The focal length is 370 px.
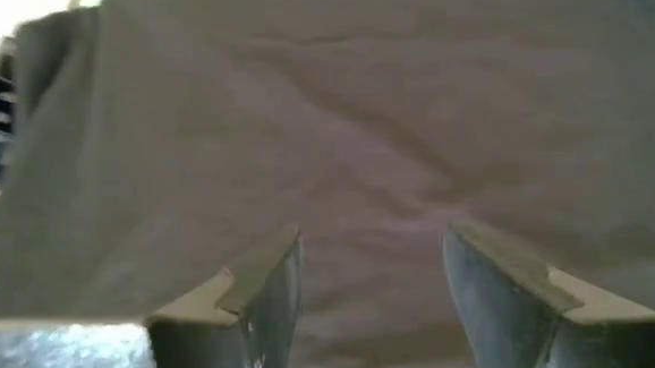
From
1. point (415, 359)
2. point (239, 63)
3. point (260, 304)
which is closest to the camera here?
point (260, 304)

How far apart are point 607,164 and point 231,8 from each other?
0.307 meters

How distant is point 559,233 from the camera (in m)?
0.221

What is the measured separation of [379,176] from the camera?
25.6 cm

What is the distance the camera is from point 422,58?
0.275 metres

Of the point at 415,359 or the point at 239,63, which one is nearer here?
the point at 415,359

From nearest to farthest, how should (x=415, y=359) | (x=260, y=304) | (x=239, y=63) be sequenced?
(x=260, y=304) → (x=415, y=359) → (x=239, y=63)

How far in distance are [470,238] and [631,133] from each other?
0.213 meters

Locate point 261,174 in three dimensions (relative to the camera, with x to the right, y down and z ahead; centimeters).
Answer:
(-4.9, -0.7, 27.3)

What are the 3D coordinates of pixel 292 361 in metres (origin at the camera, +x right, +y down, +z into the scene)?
(-0.021, 0.111, 0.228)

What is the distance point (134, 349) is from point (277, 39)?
0.295 metres

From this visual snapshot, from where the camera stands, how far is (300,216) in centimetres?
25.8

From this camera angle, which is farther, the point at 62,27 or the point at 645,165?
the point at 62,27

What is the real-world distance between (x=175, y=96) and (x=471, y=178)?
0.780ft

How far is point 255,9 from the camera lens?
30.8 centimetres

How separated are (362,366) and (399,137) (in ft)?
0.498

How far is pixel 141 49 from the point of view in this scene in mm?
319

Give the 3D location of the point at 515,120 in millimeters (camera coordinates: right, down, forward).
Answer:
(129, -44, 248)

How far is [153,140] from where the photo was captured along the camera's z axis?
0.295m

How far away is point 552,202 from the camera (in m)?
0.227

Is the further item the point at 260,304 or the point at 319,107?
the point at 319,107

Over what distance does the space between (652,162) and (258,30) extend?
0.292 m

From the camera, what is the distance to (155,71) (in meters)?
0.311
